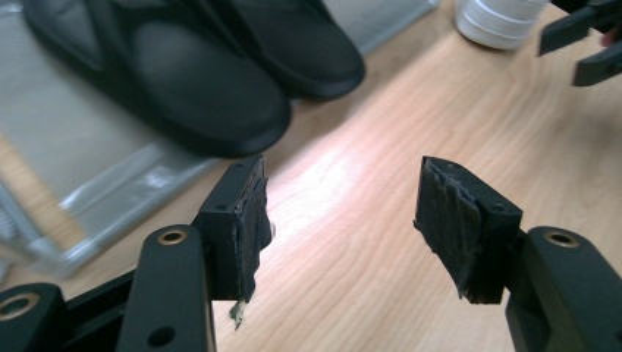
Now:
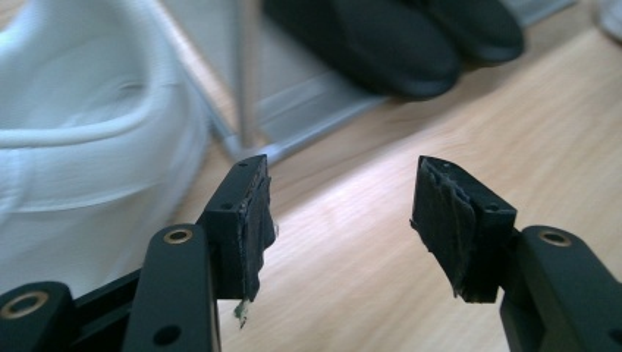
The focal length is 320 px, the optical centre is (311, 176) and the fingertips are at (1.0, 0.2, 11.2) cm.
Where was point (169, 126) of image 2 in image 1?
out of view
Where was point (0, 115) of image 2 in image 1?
out of view
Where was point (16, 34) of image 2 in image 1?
out of view
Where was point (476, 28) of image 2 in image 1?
[311, 65]
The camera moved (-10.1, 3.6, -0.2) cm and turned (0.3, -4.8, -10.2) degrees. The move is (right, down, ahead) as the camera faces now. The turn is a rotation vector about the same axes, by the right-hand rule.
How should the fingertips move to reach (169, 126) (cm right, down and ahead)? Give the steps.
In image 1: out of view, so can't triangulate
Estimated depth: about 14.4 cm
Right of the camera = (x - centre x) * depth / focal length = (169 - 311) * 14.4 / 320 = -6.4 cm
Down from the camera = (y - centre y) * depth / focal length = (126 - 176) * 14.4 / 320 = -2.2 cm
Offset = (right, down, depth) - fingertips = (-6.4, -2.2, 14.4) - (1.0, 0.2, 11.2) = (-7.4, -2.4, 3.2) cm
Between the fingers? no
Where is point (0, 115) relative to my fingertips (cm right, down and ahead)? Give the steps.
In image 1: out of view, so can't triangulate
Estimated depth: about 15.1 cm
Right of the camera = (x - centre x) * depth / focal length = (0 - 311) * 15.1 / 320 = -14.7 cm
Down from the camera = (y - centre y) * depth / focal length = (115 - 176) * 15.1 / 320 = -2.9 cm
Offset = (right, down, depth) - fingertips = (-14.7, -2.9, 15.1) - (1.0, 0.2, 11.2) = (-15.7, -3.1, 3.9) cm
Between the fingers? no
